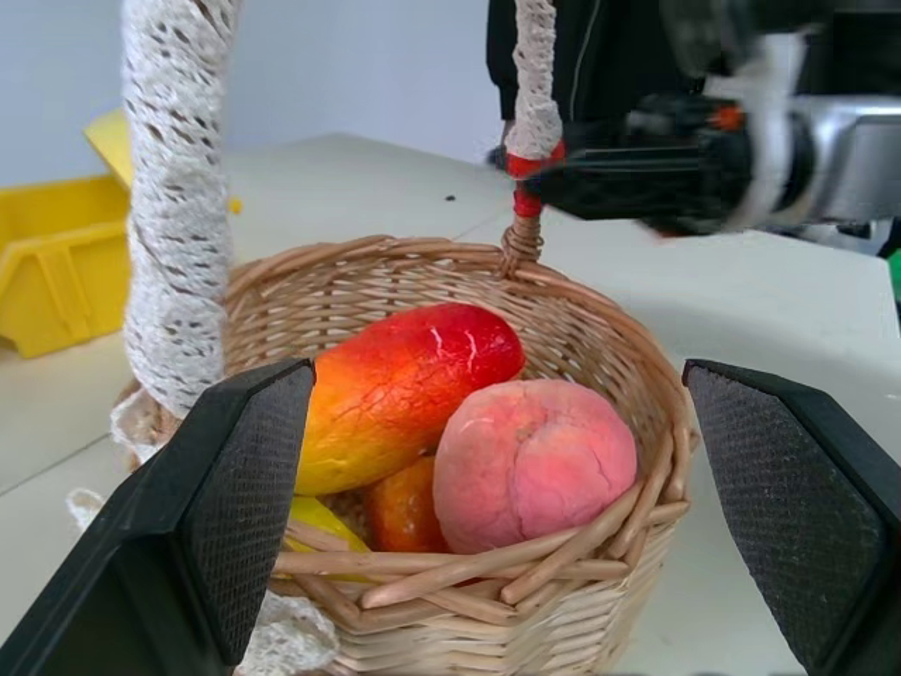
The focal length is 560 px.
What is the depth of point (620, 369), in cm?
23.6
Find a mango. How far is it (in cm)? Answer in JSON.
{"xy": [394, 389], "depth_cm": 20.6}
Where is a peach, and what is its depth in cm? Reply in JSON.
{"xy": [528, 458], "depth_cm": 16.0}
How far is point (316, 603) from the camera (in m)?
0.12
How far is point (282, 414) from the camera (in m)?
0.09
